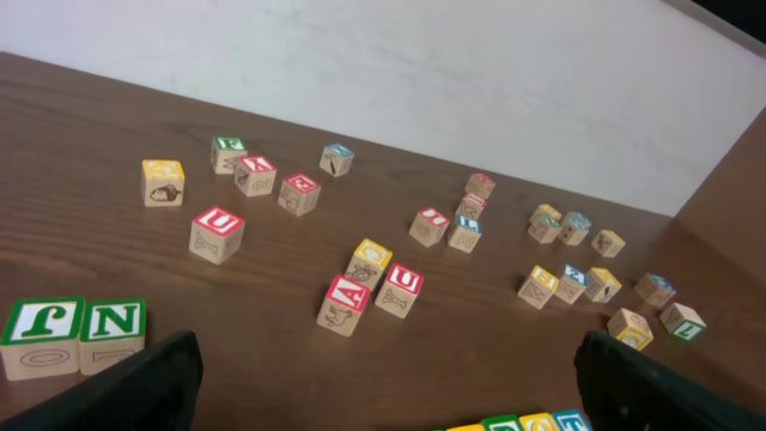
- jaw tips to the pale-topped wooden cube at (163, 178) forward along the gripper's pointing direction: 0.24 meters
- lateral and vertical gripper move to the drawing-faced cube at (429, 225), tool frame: right: 0.05 meters, down: 0.13 meters
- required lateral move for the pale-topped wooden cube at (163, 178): left
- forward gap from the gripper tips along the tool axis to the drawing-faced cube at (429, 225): 0.32 meters
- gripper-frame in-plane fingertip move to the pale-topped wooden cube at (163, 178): left: 0.19 meters, down: 0.05 meters
